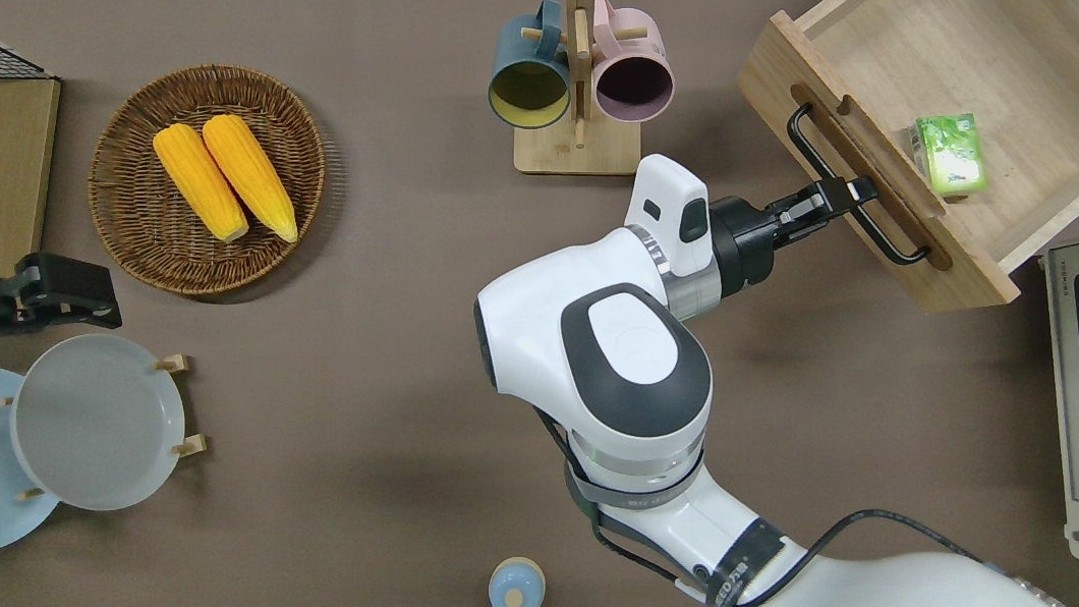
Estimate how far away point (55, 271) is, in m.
0.438
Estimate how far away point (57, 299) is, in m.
0.444
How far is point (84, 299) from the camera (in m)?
0.458
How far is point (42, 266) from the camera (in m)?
0.431
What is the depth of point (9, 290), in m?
0.427
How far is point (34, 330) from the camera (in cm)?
45.6
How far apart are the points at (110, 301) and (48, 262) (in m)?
0.049
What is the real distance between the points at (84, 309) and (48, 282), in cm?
5.4
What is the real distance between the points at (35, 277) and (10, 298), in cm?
2.2
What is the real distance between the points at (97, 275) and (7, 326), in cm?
5.5
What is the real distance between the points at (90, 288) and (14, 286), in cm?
4.9
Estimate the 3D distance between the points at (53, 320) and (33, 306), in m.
0.017
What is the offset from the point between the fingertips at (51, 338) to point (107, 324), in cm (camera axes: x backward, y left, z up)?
1.2, -5.0, 1.2
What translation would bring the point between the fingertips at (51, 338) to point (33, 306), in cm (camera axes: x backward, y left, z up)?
5.6, -3.2, 2.9
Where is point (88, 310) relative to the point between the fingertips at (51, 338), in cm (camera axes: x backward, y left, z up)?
3.9, -5.5, 2.5
